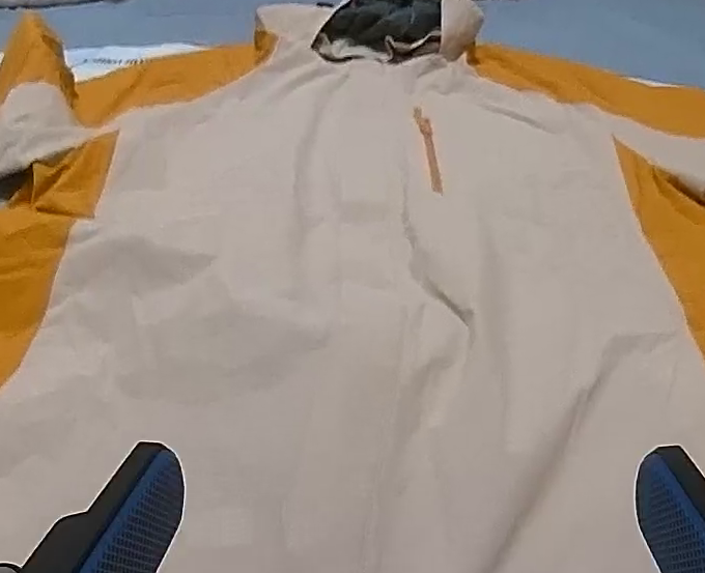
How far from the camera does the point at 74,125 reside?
56.1cm

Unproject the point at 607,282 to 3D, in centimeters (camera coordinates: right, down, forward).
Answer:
(17.1, -0.2, 40.8)

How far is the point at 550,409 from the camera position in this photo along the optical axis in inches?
12.58

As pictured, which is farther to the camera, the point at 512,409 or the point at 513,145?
the point at 513,145

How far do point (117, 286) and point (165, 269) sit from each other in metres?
0.035

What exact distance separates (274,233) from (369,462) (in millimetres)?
218

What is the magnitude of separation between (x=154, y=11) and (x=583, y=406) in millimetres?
863

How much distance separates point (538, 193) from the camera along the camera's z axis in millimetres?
498

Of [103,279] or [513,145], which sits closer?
[103,279]

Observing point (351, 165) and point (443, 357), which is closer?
point (443, 357)

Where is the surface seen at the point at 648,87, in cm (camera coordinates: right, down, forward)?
(33.6, -22.9, 65.2)

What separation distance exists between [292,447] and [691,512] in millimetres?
233

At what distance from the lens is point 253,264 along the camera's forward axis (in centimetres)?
43.4

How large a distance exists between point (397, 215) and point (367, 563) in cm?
27.5

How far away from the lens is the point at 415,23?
68.0 centimetres

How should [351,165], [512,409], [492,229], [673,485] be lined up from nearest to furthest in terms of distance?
[673,485], [512,409], [492,229], [351,165]

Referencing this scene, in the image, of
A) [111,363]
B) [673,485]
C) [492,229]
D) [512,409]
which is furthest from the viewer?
[492,229]

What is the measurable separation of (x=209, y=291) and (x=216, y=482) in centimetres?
11.9

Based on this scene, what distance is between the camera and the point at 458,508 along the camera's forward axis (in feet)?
0.916

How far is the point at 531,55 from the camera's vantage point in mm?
708

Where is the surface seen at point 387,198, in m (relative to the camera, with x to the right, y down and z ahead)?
(0.026, -0.068, 0.490)

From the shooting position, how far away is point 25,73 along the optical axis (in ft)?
1.841

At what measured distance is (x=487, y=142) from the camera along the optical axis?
1.847 ft
